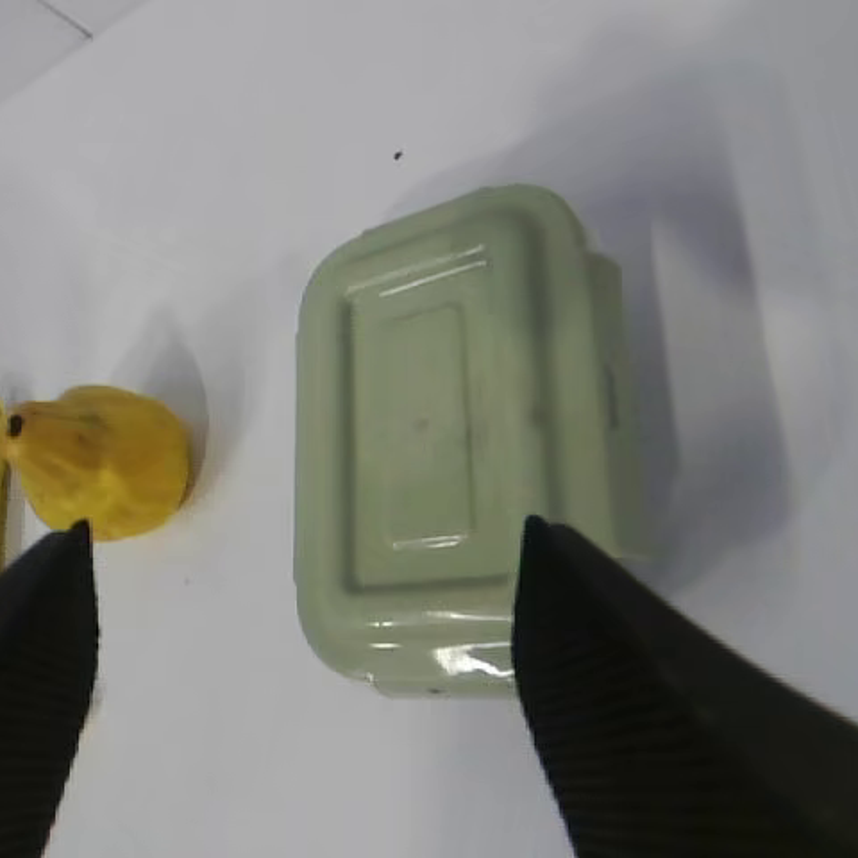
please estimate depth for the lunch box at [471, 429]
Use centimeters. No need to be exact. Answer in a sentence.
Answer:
The distance between the lens and the lunch box at [471, 429] is 25 cm.
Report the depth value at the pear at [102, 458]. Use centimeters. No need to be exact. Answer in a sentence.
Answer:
The range from the camera to the pear at [102, 458] is 35 cm.
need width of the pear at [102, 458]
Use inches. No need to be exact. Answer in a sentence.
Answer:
Side to side, the width of the pear at [102, 458] is about 3 in.
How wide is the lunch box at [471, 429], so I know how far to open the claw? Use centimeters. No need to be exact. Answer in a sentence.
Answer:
The physical width of the lunch box at [471, 429] comes out to 11 cm.
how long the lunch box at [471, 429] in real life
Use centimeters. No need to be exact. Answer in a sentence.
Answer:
Taking its longest dimension, the lunch box at [471, 429] measures about 15 cm.
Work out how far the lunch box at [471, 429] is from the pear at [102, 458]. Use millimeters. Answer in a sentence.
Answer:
distance from the lunch box at [471, 429] to the pear at [102, 458] is roughly 167 mm
